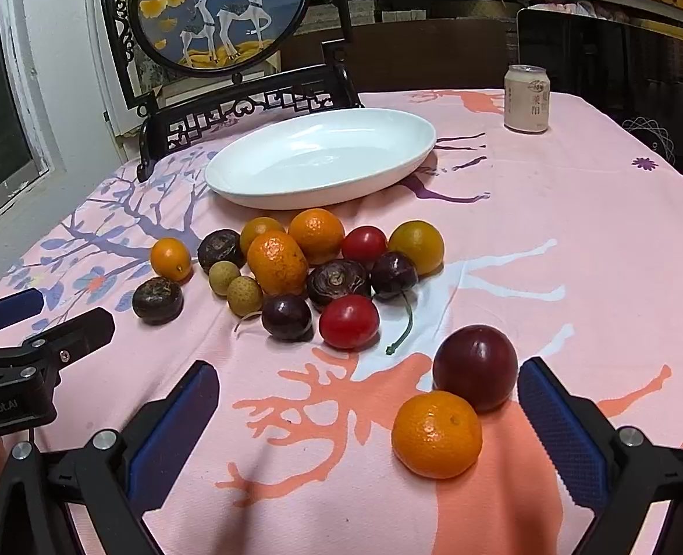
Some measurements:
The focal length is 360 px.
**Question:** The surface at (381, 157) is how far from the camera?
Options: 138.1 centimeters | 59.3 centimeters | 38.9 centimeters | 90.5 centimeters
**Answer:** 38.9 centimeters

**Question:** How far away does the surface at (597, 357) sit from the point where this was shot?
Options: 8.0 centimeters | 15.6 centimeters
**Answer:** 15.6 centimeters

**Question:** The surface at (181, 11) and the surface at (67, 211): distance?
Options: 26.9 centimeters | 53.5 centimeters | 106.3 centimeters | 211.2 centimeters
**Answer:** 106.3 centimeters

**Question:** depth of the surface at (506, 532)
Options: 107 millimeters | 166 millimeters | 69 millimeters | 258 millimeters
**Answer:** 107 millimeters

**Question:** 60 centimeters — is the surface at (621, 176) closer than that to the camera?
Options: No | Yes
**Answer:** Yes

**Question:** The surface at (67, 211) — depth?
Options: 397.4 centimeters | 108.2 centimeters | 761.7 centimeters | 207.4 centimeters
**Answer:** 108.2 centimeters

